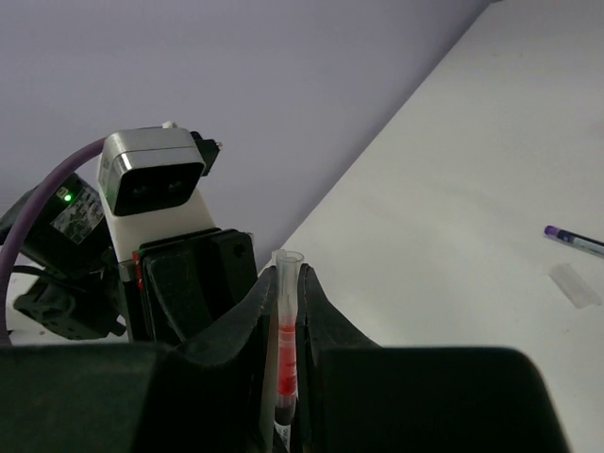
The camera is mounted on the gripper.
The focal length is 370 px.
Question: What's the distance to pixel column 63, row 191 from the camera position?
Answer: Around 8.6 inches.

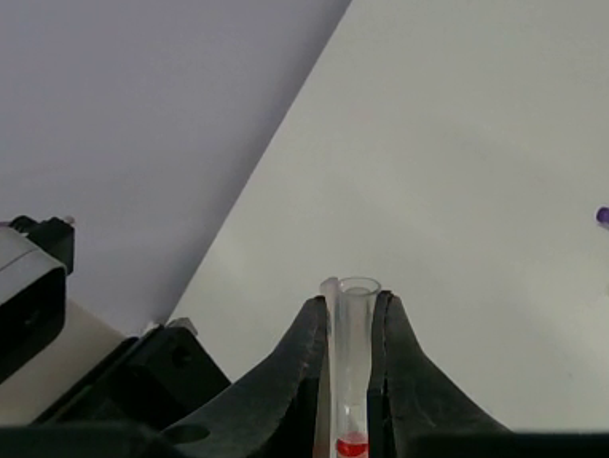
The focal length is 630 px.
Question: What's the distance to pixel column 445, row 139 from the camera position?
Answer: Around 18.3 inches.

